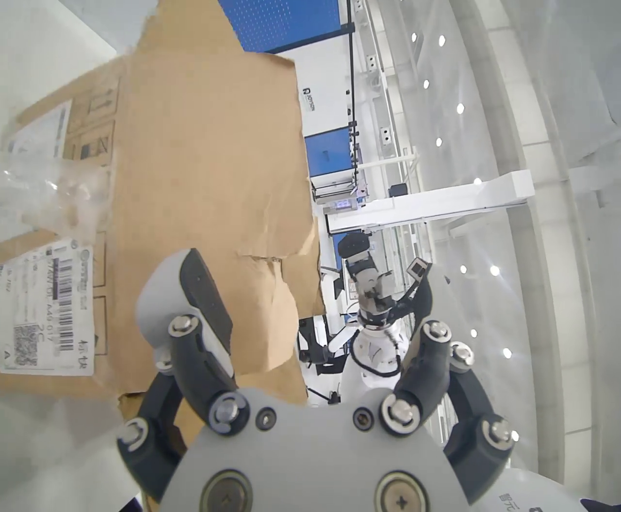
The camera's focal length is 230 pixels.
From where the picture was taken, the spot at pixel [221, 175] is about 16 centimetres away.
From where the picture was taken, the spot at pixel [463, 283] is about 598 centimetres away.
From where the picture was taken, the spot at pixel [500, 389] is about 509 centimetres away.
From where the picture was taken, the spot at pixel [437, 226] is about 642 centimetres away.
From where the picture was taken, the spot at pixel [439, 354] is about 7 centimetres away.
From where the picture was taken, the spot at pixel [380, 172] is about 602 centimetres away.
